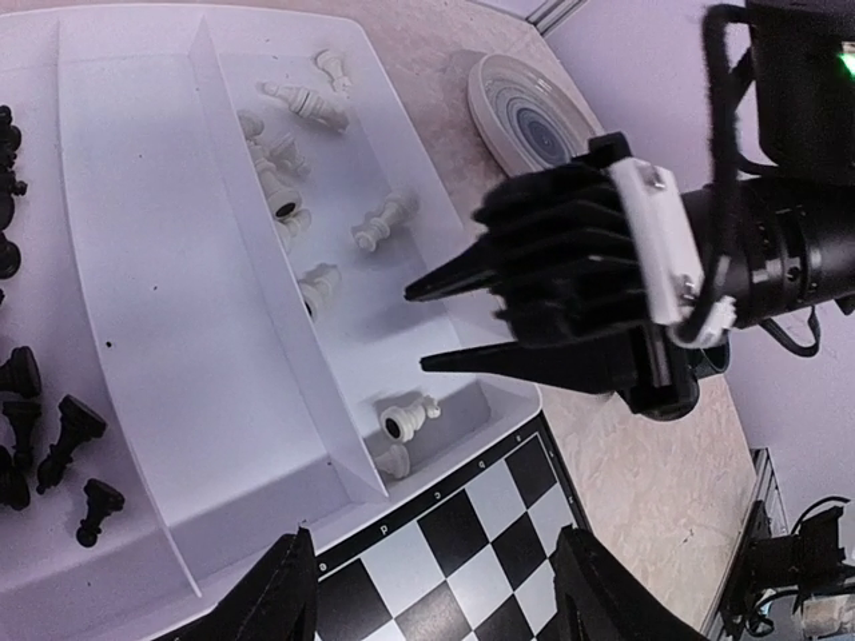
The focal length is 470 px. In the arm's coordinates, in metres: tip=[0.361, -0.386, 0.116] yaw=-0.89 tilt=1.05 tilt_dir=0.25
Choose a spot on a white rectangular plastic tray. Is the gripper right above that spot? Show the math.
White rectangular plastic tray: pixel (160, 267)
Going straight down, the gripper lands at: (282, 542)
Error right in the picture ~ -0.067 m
Error up in the picture ~ 0.105 m
Picture right, in the arm's axes = (cos(yaw), sin(yaw)) = (cos(-0.89), sin(-0.89)) = (0.629, -0.777)
Picture up, in the arm's axes = (-sin(yaw), cos(yaw)) = (0.777, 0.629)
Move = error right * picture right + error up * picture up = -0.067 * (0.629, -0.777) + 0.105 * (0.777, 0.629) = (0.039, 0.118) m
Goal = tip + move = (0.361, -0.386) + (0.039, 0.118) = (0.400, -0.268) m
Distance to move = sqrt(0.039**2 + 0.118**2) = 0.124 m
Lined up (within 0.02 m)? 0.124 >= 0.02, so no
